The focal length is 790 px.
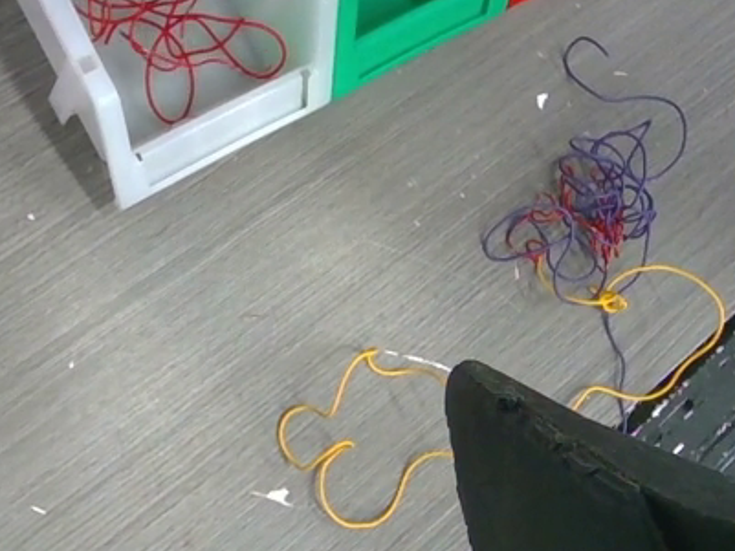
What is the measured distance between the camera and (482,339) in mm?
475

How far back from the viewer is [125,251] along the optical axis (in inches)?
14.80

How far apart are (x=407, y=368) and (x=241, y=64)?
0.19 meters

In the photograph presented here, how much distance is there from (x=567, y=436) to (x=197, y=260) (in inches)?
12.18

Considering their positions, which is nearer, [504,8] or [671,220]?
[504,8]

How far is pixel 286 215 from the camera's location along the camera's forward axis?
1.373 ft

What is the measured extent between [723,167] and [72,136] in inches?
16.76

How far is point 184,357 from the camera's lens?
38.8 cm

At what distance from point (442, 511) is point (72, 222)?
25.8 cm

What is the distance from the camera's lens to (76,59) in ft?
0.96

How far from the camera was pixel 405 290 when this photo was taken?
451 millimetres

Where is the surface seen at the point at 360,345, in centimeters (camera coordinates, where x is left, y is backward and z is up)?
(0.5, -43.7, -3.8)

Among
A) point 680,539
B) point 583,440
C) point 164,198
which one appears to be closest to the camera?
point 680,539

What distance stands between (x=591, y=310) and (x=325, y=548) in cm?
21.9

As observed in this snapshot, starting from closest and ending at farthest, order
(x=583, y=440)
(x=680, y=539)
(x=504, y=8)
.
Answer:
(x=680, y=539)
(x=583, y=440)
(x=504, y=8)

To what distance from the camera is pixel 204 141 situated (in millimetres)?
357

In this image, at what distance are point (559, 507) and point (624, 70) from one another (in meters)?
0.48

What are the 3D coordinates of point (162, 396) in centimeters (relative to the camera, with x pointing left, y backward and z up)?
(10.1, -38.2, -6.0)

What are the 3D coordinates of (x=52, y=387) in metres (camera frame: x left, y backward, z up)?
(0.149, -0.356, -0.053)

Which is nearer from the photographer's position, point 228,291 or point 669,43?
point 228,291

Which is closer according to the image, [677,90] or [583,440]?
[583,440]

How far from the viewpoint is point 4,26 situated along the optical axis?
1.153 ft

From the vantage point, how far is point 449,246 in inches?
18.37
